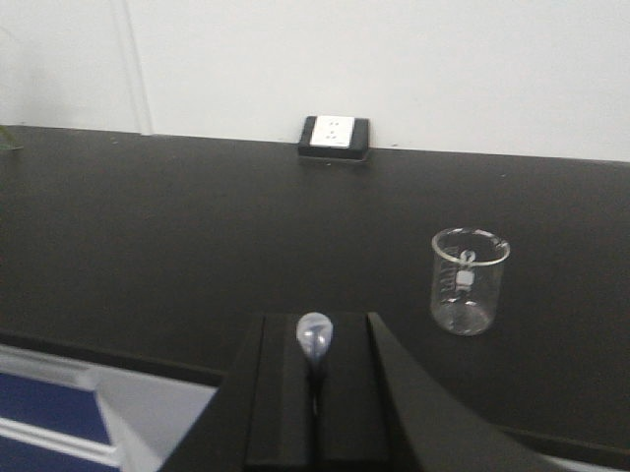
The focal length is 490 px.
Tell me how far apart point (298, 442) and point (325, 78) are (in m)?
1.01

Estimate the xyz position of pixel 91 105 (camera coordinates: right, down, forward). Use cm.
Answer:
(-56.3, -28.9, 122.4)

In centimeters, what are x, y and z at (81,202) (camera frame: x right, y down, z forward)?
(-41.0, -3.2, 85.2)

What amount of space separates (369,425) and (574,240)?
2.238ft

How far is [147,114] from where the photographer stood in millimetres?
1191

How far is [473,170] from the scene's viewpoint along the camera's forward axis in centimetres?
92.3

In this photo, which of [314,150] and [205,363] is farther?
[314,150]

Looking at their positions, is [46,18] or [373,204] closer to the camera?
[373,204]

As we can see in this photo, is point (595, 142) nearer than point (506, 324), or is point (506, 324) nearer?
point (506, 324)

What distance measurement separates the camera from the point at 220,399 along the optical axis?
3.46 inches

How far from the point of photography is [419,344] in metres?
0.49

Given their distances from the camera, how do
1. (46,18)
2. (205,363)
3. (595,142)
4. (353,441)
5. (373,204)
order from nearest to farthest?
(353,441) → (205,363) → (373,204) → (595,142) → (46,18)

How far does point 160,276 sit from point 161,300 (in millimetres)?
53

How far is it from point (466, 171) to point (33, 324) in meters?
0.74

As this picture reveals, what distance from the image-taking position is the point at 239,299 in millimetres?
574

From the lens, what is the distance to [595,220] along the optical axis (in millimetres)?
723

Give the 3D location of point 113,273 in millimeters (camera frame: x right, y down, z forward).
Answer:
(-264, 71, 637)

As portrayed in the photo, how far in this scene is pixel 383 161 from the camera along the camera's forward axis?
0.98m

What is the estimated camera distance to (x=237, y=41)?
1049mm

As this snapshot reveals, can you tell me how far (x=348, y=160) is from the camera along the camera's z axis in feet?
3.28

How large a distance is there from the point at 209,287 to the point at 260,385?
521 millimetres

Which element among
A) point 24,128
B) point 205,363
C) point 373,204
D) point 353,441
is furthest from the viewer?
point 24,128

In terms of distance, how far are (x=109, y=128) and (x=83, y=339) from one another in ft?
2.80
